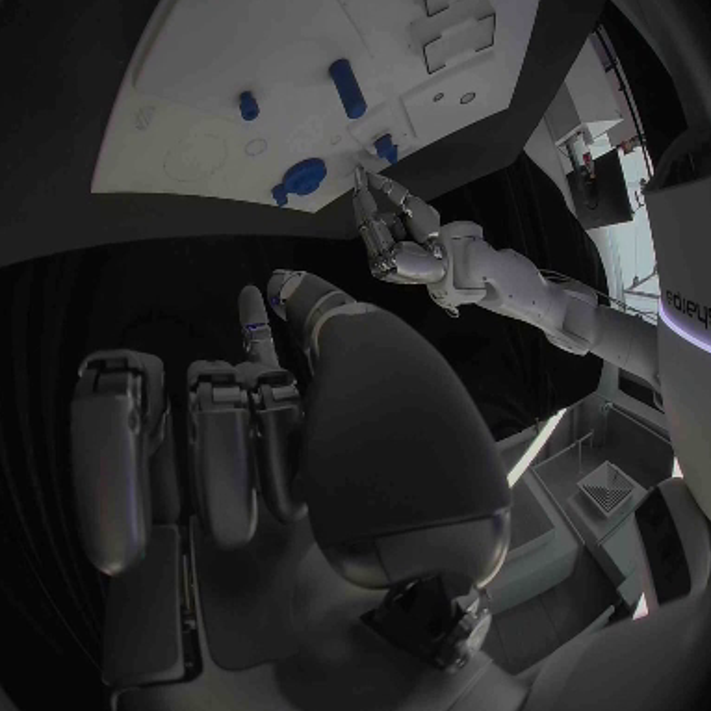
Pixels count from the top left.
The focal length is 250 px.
Range to the spot at pixel (468, 129) (inches)? Number only.
13.1

Tell me the distance from the viewpoint to the spot at pixel (201, 216). (in inches) Number only.
10.6

Can you tell how far the spot at pixel (446, 95) is from the camera (inches)? Number only.
8.7

From this vantage point, how far off is the spot at pixel (439, 86) (inches)? Number only.
7.9

Estimate the real-world distance between the spot at pixel (214, 208) and the spot at pixel (214, 227). (in inches) Number only.
2.1

